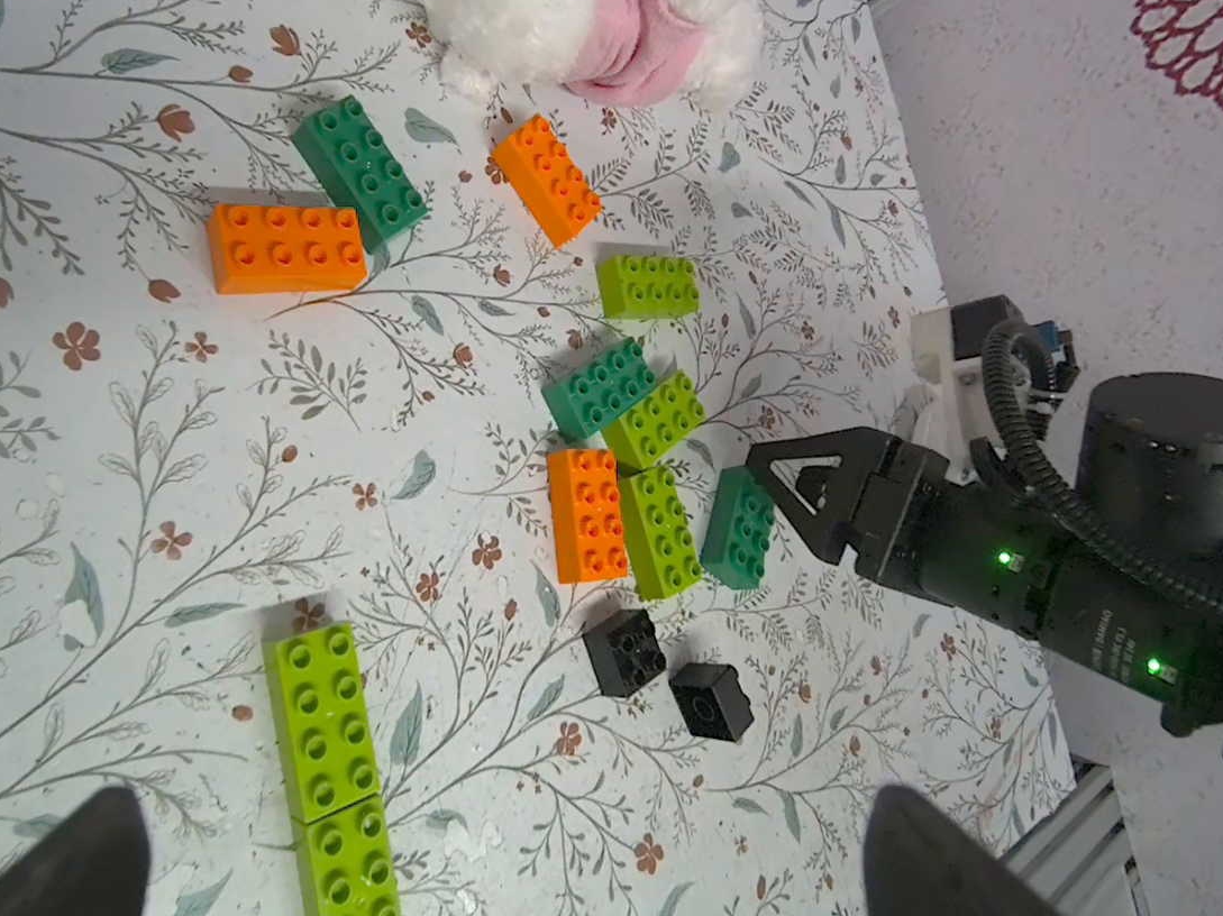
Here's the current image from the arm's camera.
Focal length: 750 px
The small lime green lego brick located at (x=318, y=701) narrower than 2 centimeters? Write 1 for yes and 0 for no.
0

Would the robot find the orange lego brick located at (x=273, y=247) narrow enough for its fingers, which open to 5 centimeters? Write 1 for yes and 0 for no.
1

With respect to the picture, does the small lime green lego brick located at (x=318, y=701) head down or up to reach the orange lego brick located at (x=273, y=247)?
Up.

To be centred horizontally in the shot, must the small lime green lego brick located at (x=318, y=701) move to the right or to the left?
Right.

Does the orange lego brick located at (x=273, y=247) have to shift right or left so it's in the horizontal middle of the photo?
Right.

